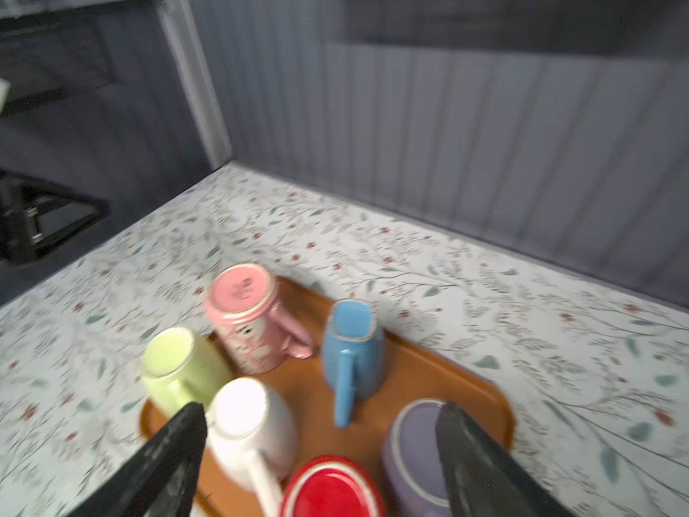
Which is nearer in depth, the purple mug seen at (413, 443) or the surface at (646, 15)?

The purple mug seen at (413, 443)

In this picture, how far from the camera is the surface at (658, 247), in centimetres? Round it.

44 cm

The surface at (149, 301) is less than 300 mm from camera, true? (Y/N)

N

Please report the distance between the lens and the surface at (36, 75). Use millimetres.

456 mm

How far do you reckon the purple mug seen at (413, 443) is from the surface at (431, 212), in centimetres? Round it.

43 cm

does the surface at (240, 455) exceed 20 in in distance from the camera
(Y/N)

N

